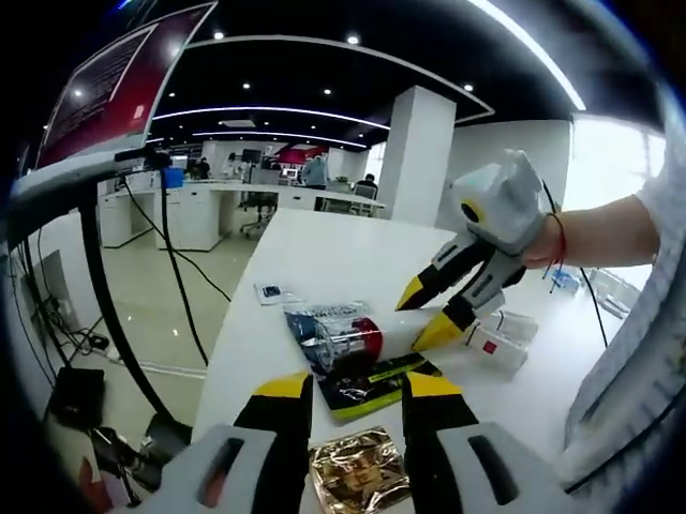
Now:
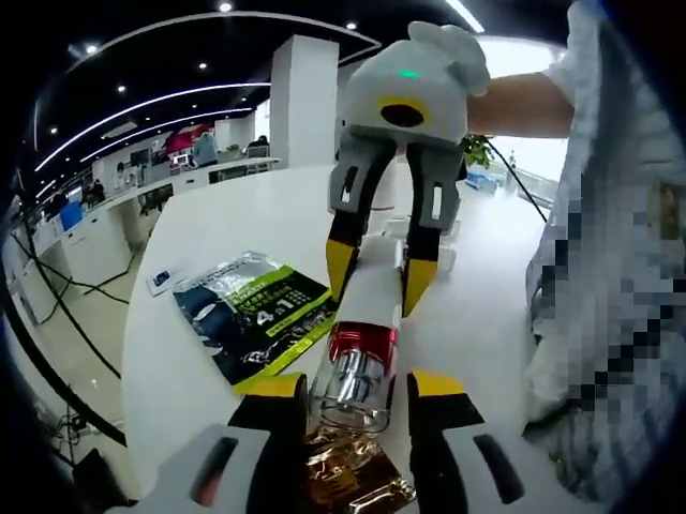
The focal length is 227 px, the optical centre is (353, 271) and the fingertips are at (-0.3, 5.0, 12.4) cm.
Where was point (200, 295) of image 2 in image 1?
[311, 323]
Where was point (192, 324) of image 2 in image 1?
[301, 347]
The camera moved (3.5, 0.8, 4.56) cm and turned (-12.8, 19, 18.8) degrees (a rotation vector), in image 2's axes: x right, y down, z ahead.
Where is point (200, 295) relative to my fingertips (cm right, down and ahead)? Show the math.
Match in image 1: (311, 323)
Lens distortion: too large to triangulate
Depth ≈ 18.1 cm
Right of the camera ≈ -14.6 cm
Down from the camera ≈ 2.3 cm
From the fingertips = (right, down, depth) − fingertips = (-14.6, 2.3, 18.1) − (-0.3, 5.0, 12.4) = (-14.3, -2.7, 5.7) cm
If I closed now, would that point be between the fingertips? no
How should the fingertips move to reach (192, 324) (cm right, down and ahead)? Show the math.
Match in image 1: (301, 347)
Lens distortion: too large to triangulate
Depth ≈ 14.8 cm
Right of the camera ≈ -13.2 cm
Down from the camera ≈ 4.4 cm
From the fingertips = (right, down, depth) − fingertips = (-13.2, 4.4, 14.8) − (-0.3, 5.0, 12.4) = (-12.9, -0.6, 2.4) cm
If I closed now, would that point be between the fingertips? no
